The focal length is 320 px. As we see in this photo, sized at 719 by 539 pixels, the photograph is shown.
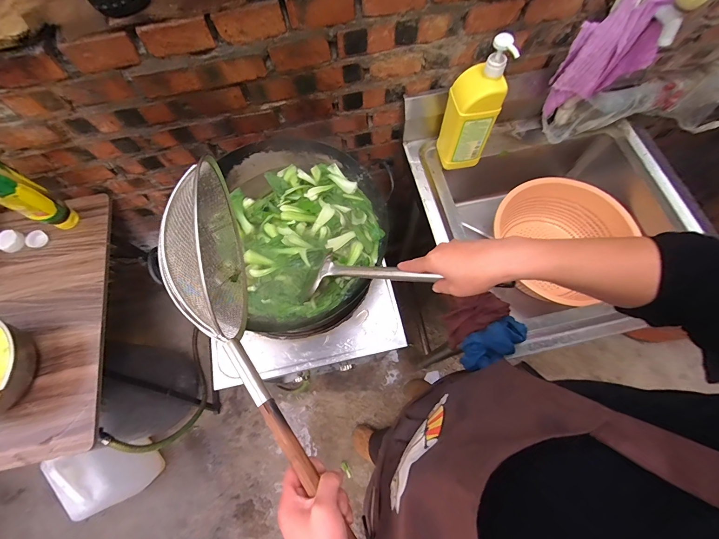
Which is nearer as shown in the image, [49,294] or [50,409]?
[50,409]

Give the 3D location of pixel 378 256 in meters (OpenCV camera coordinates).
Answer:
(0.039, -0.026, 0.663)

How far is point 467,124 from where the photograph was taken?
66.9cm

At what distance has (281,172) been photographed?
30.23 inches

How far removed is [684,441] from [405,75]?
2.417 feet

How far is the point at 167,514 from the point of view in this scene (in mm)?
1192

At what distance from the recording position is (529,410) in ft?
0.810

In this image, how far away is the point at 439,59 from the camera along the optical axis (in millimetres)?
676

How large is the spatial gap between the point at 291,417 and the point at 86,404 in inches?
31.54

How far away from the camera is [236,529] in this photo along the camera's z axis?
1.180m

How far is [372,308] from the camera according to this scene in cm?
77.6

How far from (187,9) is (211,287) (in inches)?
17.65

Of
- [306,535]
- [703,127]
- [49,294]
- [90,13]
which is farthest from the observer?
[703,127]

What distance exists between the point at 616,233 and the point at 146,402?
1.440 meters

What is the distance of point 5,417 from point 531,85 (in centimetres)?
136.4

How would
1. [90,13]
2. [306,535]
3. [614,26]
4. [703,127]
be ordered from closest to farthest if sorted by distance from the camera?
1. [306,535]
2. [90,13]
3. [614,26]
4. [703,127]

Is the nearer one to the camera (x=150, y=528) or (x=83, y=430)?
(x=83, y=430)

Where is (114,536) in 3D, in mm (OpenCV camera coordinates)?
(-886, 967, 1162)

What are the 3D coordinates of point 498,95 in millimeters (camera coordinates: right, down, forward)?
(271, -339, 624)

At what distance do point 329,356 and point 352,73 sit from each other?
2.007 feet

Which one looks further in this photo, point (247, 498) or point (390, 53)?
point (247, 498)

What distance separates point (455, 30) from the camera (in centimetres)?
63.0

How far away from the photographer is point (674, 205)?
2.459 ft
